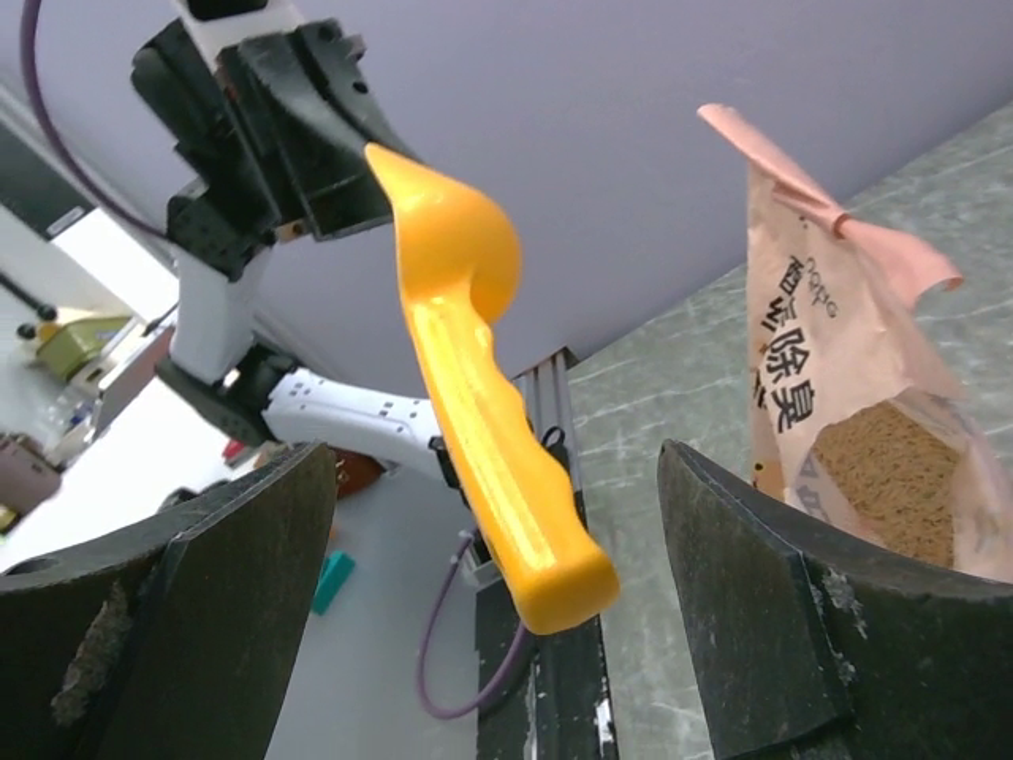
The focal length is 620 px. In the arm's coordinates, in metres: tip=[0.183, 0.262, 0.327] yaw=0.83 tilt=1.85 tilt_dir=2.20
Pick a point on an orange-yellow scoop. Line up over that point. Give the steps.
Orange-yellow scoop: pixel (459, 249)
Where the gripper would land: (498, 457)
Error right in the picture ≈ 0.002 m
Error up in the picture ≈ 0.079 m
Picture right, in the arm's axes = (cos(yaw), sin(yaw)) = (cos(0.83), sin(0.83)) = (0.675, 0.738)
Picture up, in the arm's axes = (-sin(yaw), cos(yaw)) = (-0.738, 0.675)
Move = error right * picture right + error up * picture up = 0.002 * (0.675, 0.738) + 0.079 * (-0.738, 0.675) = (-0.057, 0.055) m
New position = tip + move = (0.183, 0.262) + (-0.057, 0.055) = (0.126, 0.317) m
Distance to move = sqrt((-0.057)^2 + 0.055^2) = 0.079 m
Lined up already (within 0.02 m)? 0.079 >= 0.02, so no
